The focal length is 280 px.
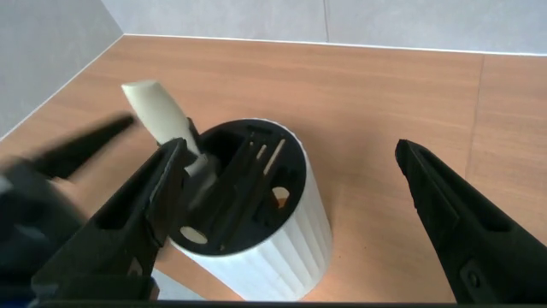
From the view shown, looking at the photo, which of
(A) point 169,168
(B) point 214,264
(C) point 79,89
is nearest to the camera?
(A) point 169,168

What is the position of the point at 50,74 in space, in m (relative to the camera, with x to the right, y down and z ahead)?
(-0.683, -0.243, 0.871)

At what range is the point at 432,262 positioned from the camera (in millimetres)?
344

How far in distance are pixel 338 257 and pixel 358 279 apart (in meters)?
0.035

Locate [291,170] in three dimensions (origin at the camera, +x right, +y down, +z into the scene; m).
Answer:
(0.019, 0.016, 0.247)

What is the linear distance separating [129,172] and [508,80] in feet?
2.407

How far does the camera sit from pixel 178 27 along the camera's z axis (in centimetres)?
87.5

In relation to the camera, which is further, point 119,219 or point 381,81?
point 381,81

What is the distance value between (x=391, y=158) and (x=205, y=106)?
0.417m

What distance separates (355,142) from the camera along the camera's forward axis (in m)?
0.483

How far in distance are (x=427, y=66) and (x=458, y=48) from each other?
7.0cm

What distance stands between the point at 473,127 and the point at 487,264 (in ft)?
1.552

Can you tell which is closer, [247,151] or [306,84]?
[247,151]

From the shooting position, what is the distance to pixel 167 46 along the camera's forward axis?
89.3 centimetres

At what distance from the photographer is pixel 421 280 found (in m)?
0.335

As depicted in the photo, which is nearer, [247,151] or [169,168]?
[169,168]

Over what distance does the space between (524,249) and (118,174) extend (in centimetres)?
63.6

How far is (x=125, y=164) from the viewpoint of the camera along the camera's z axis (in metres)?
0.592

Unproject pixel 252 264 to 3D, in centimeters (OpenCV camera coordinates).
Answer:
(-1.4, 9.1, 22.8)

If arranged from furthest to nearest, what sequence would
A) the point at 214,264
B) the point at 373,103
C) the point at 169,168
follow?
the point at 373,103 > the point at 214,264 > the point at 169,168

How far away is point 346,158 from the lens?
0.468 meters

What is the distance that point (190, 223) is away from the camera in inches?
9.42

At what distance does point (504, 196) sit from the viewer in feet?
1.221
